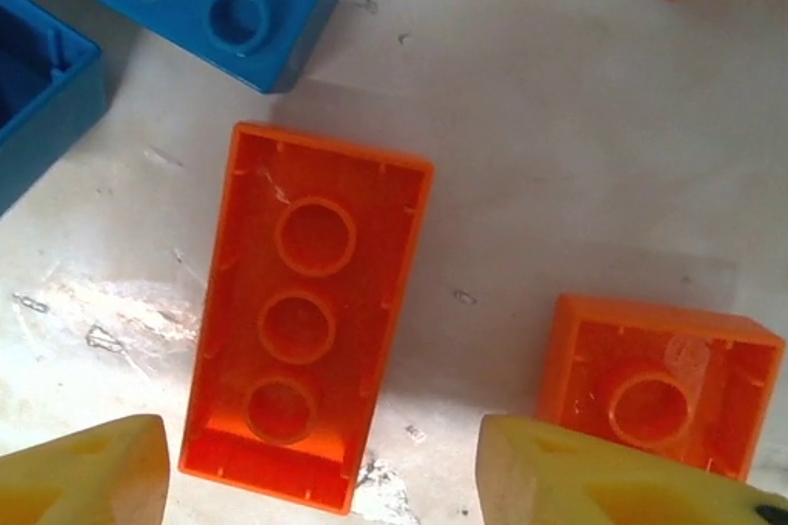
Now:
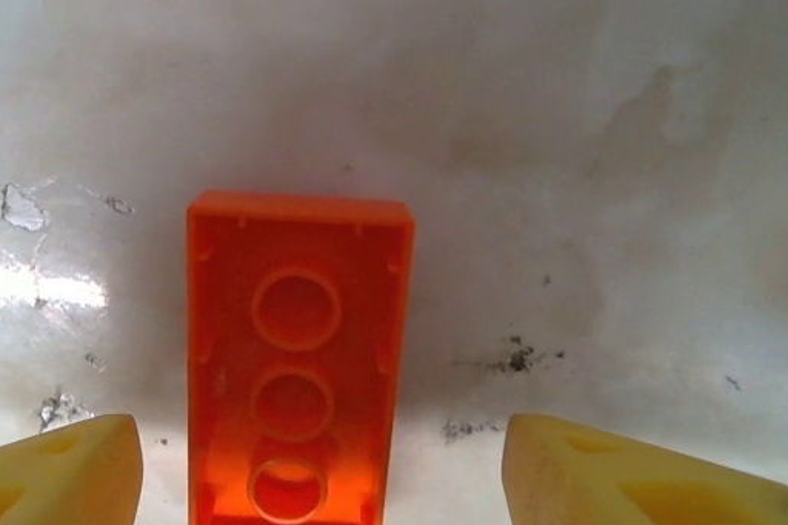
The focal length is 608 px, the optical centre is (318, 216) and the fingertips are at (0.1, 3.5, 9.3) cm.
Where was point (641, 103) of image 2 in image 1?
out of view
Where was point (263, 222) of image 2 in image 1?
[640, 331]
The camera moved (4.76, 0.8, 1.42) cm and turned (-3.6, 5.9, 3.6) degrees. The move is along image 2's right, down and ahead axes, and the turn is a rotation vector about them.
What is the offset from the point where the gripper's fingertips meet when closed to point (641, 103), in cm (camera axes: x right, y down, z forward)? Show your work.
In image 1: out of view, so can't triangulate
Depth by eye ≈ 9.1 cm
Right of the camera = (x - centre x) * depth / focal length = (641 - 318) * 9.1 / 608 = 4.8 cm
Down from the camera = (y - centre y) * depth / focal length = (103 - 216) * 9.1 / 608 = -1.7 cm
From the fingertips = (right, down, depth) - fingertips = (4.8, -1.7, 9.1) - (0.1, 3.5, 9.3) = (4.7, -5.2, -0.2) cm
Between the fingers? no
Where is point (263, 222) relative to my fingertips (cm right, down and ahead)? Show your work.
In image 1: (640, 331)
Lens distortion: small
With the camera's turn undone = (640, 331) rotated by (3.6, -5.9, -3.6) degrees = (566, 270)
Shift in x = 566 - 263 = 303 px
Pixels from centre = 566 - 318 = 248 px
Depth = (focal length * move right - pixels from centre * move ahead) / shift = (608 * 4.76 - 248 * 1.42) / 303 = (2894.08 - 352.16) / 303 = 2541.92 / 303 = 8.4 cm
Right of the camera = (x - centre x) * depth / focal length = (263 - 318) * 8.4 / 608 = -0.8 cm
Down from the camera = (y - centre y) * depth / focal length = (222 - 216) * 8.4 / 608 = 0.1 cm
From the fingertips = (right, down, depth) - fingertips = (-0.8, 0.1, 8.4) - (0.1, 3.5, 9.3) = (-0.9, -3.4, -0.9) cm
Between the fingers? no
